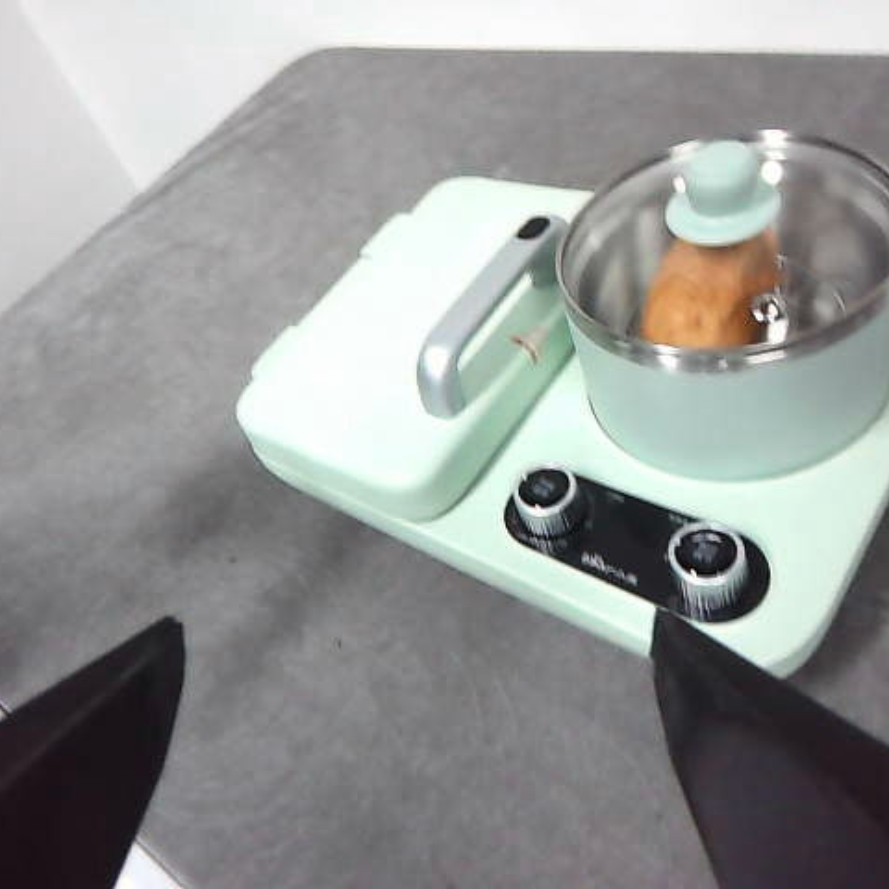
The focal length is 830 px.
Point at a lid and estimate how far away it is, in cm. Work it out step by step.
Pixel: (836, 208)
Opposite edges: (712, 140), (763, 360)
Size in pixels = √((763 - 712)² + (360 - 140)²) = 226 px
Real size ≈ 10.3 cm
Depth = focal length · real size / size in pixels = 830 · 10.3 / 226 = 37.8 cm
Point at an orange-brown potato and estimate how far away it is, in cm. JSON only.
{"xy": [704, 287], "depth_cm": 38.9}
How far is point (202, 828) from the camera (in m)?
0.444
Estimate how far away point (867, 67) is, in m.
0.681
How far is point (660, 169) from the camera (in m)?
0.434
